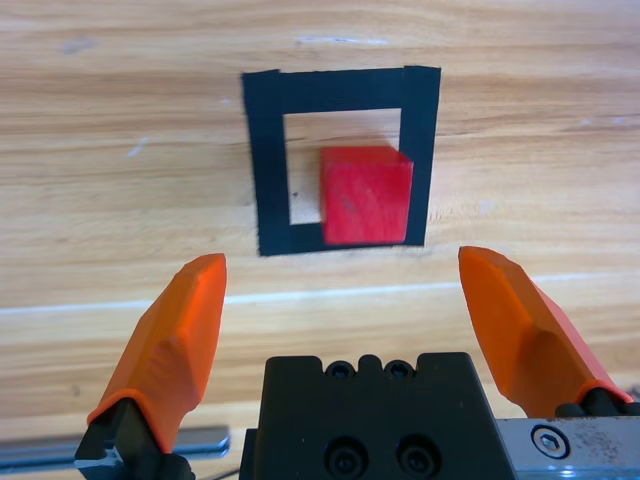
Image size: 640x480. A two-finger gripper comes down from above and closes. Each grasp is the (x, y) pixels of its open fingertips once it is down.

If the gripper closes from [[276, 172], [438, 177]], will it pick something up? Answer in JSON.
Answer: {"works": true}

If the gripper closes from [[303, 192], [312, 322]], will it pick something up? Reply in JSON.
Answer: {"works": false, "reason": "finger_hits_object"}

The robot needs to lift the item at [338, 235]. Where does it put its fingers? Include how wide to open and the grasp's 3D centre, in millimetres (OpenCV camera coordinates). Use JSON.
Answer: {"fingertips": [[301, 187], [414, 185]], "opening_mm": 62, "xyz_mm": [21, -31, 214]}

